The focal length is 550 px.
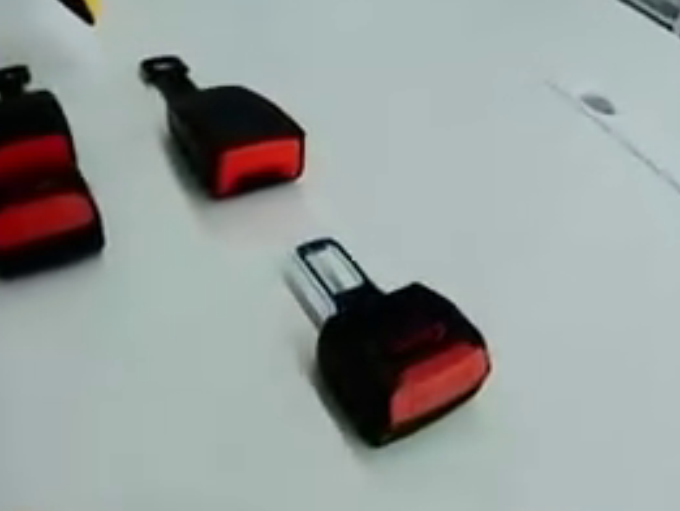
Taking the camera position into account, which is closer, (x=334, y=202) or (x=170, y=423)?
(x=170, y=423)

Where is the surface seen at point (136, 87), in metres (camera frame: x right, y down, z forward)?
(-0.130, -0.113, 0.336)

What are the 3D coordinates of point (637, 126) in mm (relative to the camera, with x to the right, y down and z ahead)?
(294, -130, 481)

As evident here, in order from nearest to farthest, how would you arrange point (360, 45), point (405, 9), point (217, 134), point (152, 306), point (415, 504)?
point (415, 504) → point (152, 306) → point (217, 134) → point (360, 45) → point (405, 9)

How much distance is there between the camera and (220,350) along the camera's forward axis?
20.0 centimetres

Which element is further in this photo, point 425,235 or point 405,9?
point 405,9

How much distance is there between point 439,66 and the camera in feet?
1.45

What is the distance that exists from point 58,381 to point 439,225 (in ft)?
0.65

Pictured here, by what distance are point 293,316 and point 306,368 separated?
0.083 feet

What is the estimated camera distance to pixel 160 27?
16.24 inches

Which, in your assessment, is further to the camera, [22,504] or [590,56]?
[590,56]

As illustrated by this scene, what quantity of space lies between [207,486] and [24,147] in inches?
6.91

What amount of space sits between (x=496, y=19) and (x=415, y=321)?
518mm

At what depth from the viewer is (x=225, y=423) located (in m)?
0.18

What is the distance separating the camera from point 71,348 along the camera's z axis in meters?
0.19

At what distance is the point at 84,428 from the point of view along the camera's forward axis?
164 millimetres

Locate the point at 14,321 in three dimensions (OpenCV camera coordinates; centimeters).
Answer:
(-12.6, 2.4, 18.8)

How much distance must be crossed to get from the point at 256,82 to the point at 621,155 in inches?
11.81

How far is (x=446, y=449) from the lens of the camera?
7.46 inches

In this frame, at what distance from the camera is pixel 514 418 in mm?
205

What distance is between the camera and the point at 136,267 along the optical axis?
222 millimetres

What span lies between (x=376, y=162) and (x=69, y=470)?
231 mm

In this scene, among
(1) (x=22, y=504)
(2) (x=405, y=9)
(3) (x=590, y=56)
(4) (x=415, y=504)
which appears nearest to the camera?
(1) (x=22, y=504)
